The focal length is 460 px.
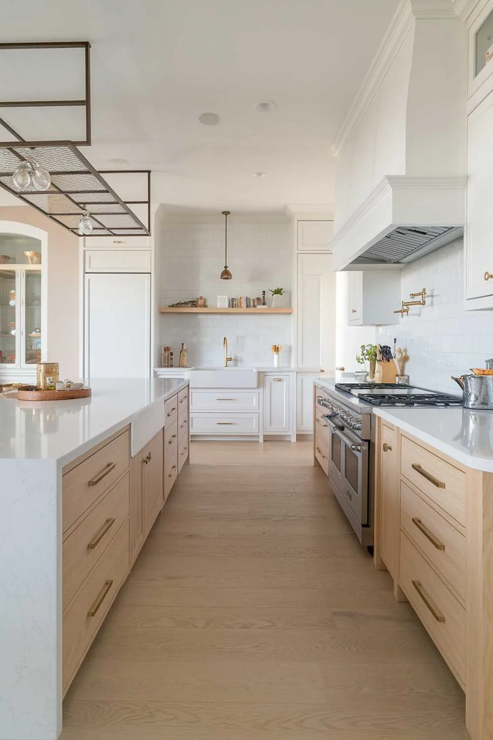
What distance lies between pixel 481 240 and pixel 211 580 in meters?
1.99

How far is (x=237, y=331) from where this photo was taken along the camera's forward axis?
5.97 metres

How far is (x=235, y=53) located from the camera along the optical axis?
102 inches

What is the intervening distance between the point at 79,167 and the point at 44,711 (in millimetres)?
2521

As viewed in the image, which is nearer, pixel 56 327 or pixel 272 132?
pixel 272 132

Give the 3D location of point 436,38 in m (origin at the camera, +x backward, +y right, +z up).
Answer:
(-2.21, 0.92, 1.61)

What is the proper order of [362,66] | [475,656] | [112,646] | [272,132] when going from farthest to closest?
[272,132] > [362,66] > [112,646] > [475,656]

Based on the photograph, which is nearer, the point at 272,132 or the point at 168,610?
the point at 168,610

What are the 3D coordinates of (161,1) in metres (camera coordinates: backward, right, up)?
(-2.19, -0.41, 1.77)

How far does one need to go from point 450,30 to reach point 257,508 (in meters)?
2.92

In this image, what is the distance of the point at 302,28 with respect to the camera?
2.39 metres

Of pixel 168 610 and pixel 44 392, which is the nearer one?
pixel 168 610

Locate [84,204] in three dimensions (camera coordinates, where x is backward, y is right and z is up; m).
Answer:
(-3.20, -1.14, 1.16)

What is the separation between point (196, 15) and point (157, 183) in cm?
250

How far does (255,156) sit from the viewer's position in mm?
4004

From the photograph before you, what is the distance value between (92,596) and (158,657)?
347mm

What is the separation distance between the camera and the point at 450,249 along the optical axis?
8.80 feet

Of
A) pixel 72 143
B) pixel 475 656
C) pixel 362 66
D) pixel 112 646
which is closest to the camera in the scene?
pixel 475 656

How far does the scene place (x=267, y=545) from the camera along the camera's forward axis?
2.56 metres

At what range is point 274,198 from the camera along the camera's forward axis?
5.18 metres

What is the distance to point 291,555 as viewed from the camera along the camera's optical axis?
8.01ft

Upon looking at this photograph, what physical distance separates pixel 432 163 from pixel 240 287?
387cm

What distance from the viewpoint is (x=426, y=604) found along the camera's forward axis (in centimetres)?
158
